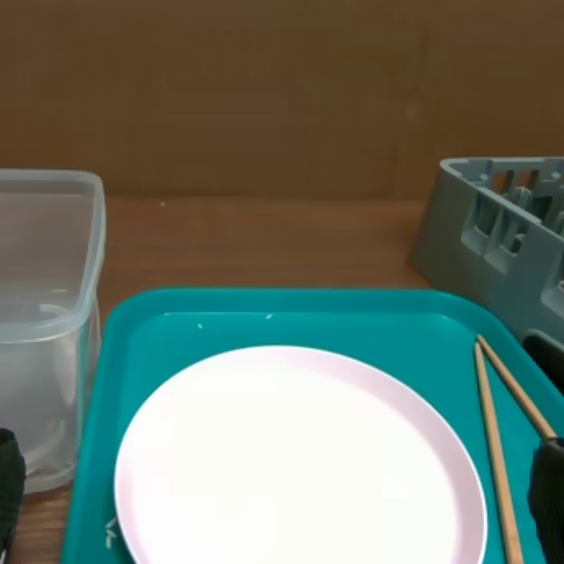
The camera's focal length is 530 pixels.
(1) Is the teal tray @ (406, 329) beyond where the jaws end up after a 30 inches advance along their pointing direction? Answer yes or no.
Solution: No.
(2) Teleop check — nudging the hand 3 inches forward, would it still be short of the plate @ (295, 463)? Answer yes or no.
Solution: Yes.
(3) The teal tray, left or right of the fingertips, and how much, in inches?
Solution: 3.9 inches right, roughly.
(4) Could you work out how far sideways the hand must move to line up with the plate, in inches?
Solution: 0.3 inches right, approximately.
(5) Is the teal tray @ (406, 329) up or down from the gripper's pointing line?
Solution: Shift down.
